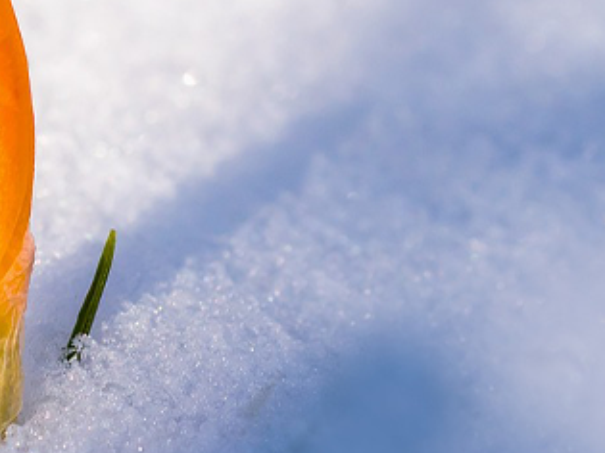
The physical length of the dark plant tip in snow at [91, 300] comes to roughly 1.9 centimeters.
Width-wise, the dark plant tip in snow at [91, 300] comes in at 0.2 centimeters.
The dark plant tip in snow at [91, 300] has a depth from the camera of 27.4 centimeters.
